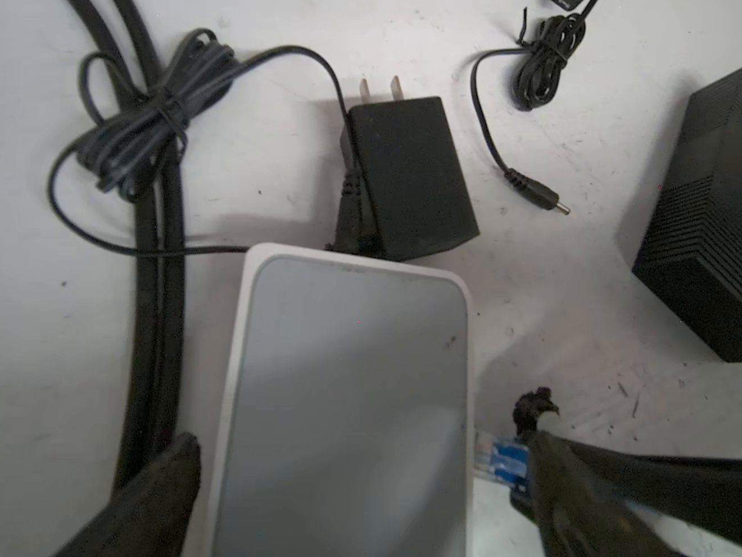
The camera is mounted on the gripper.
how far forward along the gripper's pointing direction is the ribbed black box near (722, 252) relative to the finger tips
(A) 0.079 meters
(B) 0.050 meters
(A)
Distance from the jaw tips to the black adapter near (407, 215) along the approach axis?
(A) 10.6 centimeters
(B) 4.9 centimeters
(B)
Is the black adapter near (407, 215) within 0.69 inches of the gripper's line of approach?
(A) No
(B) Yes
(A)
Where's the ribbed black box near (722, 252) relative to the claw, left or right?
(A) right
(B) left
(A)
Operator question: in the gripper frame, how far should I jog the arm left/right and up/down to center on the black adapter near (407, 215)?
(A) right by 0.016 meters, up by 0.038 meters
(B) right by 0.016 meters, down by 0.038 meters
(A)
